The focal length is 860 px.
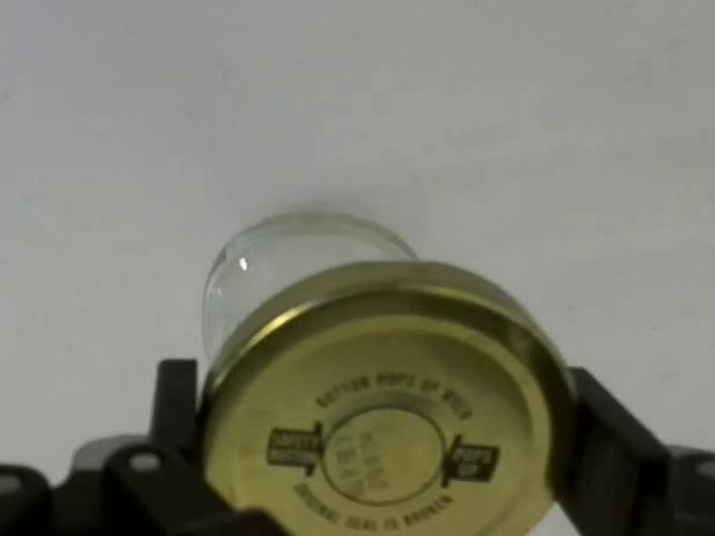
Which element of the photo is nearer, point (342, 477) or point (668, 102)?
point (342, 477)

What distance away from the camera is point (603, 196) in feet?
1.047

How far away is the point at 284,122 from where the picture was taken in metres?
0.296

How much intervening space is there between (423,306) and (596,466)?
0.128 ft

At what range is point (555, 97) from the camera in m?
0.299

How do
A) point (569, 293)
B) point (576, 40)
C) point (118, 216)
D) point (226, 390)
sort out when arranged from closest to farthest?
point (226, 390), point (576, 40), point (118, 216), point (569, 293)

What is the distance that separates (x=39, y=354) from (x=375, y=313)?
0.242 m

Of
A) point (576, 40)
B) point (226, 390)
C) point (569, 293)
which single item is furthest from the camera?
point (569, 293)

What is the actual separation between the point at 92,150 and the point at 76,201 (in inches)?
0.86

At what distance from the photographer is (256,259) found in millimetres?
301

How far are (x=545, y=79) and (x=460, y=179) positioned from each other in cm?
4.2

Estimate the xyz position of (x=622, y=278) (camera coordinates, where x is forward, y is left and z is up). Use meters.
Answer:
(0.337, -0.096, -0.004)

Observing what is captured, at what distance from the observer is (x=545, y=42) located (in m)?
0.289

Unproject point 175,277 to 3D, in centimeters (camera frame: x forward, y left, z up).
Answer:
(32.5, 7.0, -0.3)

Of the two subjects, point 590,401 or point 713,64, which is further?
point 713,64

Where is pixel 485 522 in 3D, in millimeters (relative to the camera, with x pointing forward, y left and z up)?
(162, -23, -47)

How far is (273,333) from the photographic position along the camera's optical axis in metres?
0.144

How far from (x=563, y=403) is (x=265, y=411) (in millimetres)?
51

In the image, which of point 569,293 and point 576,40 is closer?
point 576,40

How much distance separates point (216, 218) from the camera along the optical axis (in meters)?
0.313

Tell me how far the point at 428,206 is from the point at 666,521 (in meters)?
0.213

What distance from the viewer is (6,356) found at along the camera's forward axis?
340 millimetres

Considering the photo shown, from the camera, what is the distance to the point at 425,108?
297 millimetres
